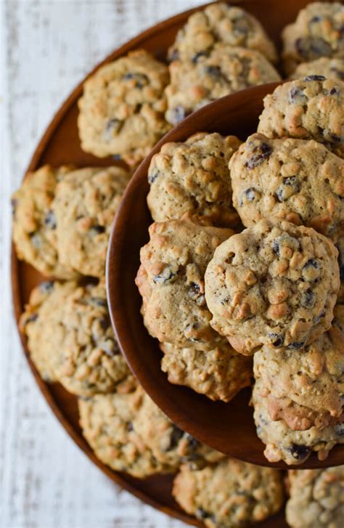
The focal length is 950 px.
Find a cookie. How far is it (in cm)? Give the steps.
Location: (273, 287)
Edge pixels: (212, 325), (334, 246)
Apparent size = sqrt((334 - 212)^2 + (325 - 246)^2) = 145 px
Real size ≈ 6.5 cm
Depth = focal length * real size / apparent size = 950 * 6.5 / 145 = 42.6 cm
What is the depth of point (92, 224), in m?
0.560
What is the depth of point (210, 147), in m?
0.475
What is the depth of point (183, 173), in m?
0.473
